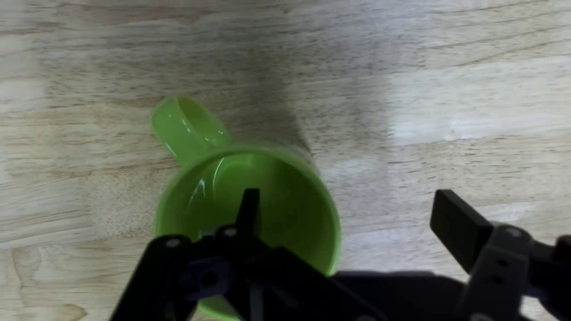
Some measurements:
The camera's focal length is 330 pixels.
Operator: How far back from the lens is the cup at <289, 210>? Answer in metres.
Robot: Close to 0.227 metres.
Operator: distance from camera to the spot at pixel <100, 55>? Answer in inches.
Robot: Estimated at 8.9 inches.
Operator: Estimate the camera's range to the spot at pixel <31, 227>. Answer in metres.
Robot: About 0.251 metres.
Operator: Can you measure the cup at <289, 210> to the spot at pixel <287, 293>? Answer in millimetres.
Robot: Close to 145 millimetres.
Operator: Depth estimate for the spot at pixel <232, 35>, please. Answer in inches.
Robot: That's 8.8 inches.
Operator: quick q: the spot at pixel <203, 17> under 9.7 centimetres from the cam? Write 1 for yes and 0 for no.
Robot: 0
